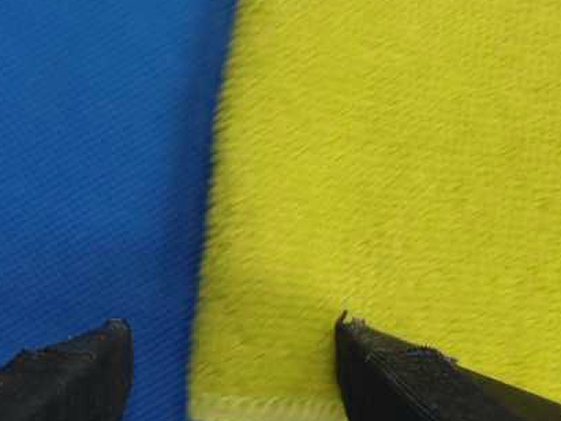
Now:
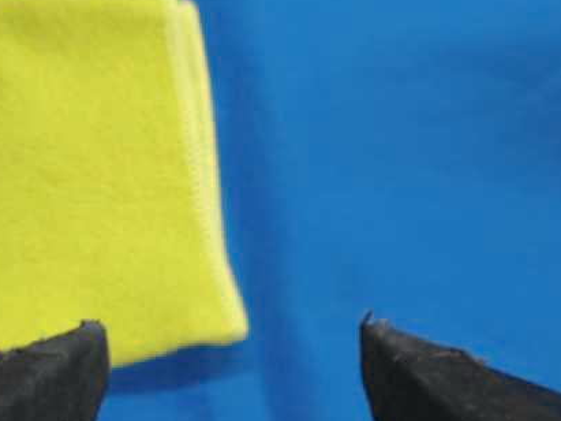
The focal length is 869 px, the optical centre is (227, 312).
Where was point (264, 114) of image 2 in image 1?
out of view
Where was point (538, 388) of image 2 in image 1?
on the gripper
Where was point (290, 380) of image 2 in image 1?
out of view
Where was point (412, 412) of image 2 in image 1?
on the gripper
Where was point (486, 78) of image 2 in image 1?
out of view
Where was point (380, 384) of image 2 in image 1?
on the gripper
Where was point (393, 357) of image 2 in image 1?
on the gripper
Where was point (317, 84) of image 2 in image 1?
out of view
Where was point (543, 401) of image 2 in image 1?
on the gripper
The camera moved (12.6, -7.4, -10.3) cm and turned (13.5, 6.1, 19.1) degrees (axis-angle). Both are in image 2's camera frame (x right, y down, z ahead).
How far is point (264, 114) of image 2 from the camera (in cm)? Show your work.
Same point in image 1: out of view, so can't triangulate
Depth ~ 28.5 cm
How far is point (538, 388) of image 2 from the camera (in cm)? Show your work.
Same point in image 1: it moves with the camera, so can't triangulate
Depth ~ 12.1 cm
